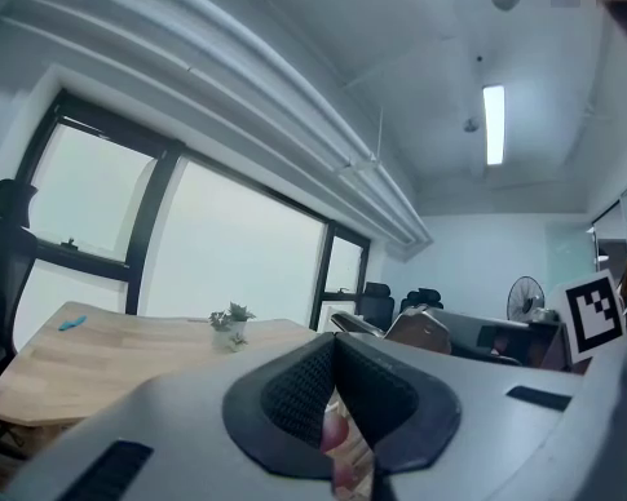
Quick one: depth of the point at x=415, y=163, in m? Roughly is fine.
Approx. 2.88 m.
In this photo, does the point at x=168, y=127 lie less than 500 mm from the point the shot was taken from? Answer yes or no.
No.
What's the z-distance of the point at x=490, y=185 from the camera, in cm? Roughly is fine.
Approx. 249 cm.
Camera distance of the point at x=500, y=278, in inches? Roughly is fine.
Approx. 87 in.
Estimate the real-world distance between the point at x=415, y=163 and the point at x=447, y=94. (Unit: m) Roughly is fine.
Approx. 1.43 m.
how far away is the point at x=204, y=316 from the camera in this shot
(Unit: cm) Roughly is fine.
Approx. 140 cm.
